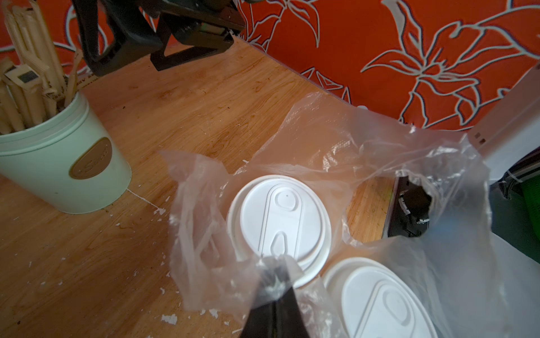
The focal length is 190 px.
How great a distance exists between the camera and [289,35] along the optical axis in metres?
0.658

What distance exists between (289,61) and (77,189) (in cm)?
68.9

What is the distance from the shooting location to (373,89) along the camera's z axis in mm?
619

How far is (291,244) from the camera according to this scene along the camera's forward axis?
0.131 meters

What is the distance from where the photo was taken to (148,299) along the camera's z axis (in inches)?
9.63

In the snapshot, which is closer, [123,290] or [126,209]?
[123,290]

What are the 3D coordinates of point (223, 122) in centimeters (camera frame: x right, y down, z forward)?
(-11.6, -9.0, 44.1)

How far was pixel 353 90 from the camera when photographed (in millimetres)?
654

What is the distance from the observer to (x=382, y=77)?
0.586m

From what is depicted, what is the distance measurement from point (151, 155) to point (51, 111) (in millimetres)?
170

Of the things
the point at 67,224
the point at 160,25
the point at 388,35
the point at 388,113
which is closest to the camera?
the point at 160,25

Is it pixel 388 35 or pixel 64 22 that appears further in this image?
pixel 388 35

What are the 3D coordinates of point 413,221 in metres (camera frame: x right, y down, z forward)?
(0.302, 0.116, 0.406)

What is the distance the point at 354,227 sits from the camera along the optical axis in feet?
1.207

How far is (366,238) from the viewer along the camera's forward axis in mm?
361

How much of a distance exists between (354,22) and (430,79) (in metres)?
0.260

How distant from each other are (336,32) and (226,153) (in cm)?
49.7

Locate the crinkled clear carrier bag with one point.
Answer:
(321, 140)
